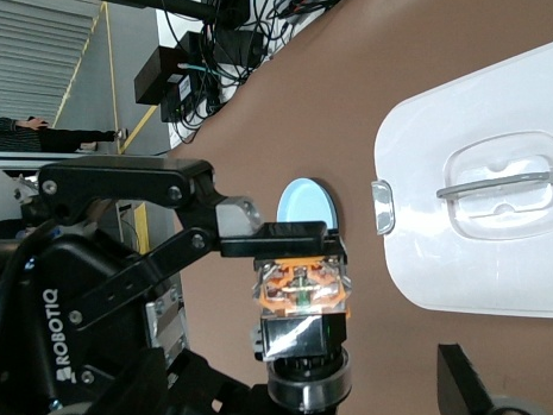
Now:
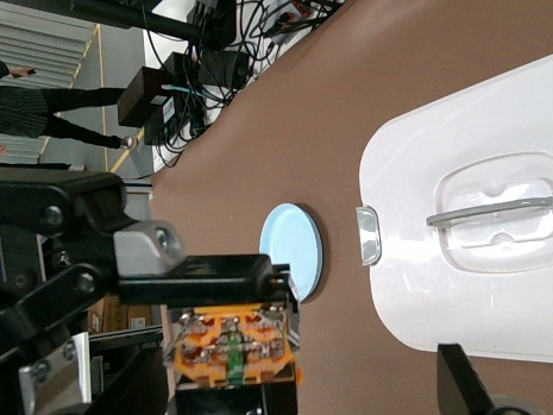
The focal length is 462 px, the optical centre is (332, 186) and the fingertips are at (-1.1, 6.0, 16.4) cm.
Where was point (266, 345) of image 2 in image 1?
[325, 286]
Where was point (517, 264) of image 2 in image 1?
[518, 232]
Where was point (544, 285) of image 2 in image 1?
[540, 250]
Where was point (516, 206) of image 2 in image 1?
[517, 180]
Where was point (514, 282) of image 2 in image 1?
[514, 248]
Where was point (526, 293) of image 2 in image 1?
[524, 257]
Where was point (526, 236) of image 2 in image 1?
[525, 206]
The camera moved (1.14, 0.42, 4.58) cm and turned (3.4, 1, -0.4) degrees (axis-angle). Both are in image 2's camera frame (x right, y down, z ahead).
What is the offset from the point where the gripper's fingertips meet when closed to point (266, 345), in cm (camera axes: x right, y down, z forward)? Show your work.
In image 1: (325, 286)
Lens distortion: small
With the camera's turn undone = (325, 286) rotated by (-3.4, -1, 0.4) degrees = (316, 315)
Parallax in x = 316 − 266 = 50 px
Pixels from centre = 316 − 332 = -16 px
Depth = (focal length × move right − pixels from centre × move ahead) ÷ parallax = (462 × 1.14 − (-16) × 4.58) ÷ 50 = (526.68 − (-73.28)) ÷ 50 = 599.96 ÷ 50 = 12.0 cm
Right of the camera = (x − centre x) × depth ÷ focal length = (266 − 332) × 12.0 ÷ 462 = -1.7 cm
Down from the camera = (y − centre y) × depth ÷ focal length = (345 − 186) × 12.0 ÷ 462 = 4.1 cm
From the fingertips = (right, down, depth) − fingertips = (-1.7, 4.1, 12.0) − (-1.1, 6.0, 16.4) = (-0.6, -1.9, -4.4) cm
Would closing now pinch that exact spot? no
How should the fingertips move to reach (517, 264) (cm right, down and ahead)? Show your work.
In image 1: (518, 232)
Lens distortion: small
With the camera's turn undone = (518, 232) rotated by (-3.4, -1, 0.4) degrees = (510, 261)
Parallax in x = 510 − 517 = -7 px, too small to triangulate
Depth ≈ 37.6 cm
Right of the camera ≈ 15.2 cm
Down from the camera ≈ 6.4 cm
From the fingertips = (right, down, depth) − fingertips = (15.2, 6.4, 37.6) − (-1.1, 6.0, 16.4) = (16.3, 0.4, 21.2) cm
Would closing now pinch that exact spot? no
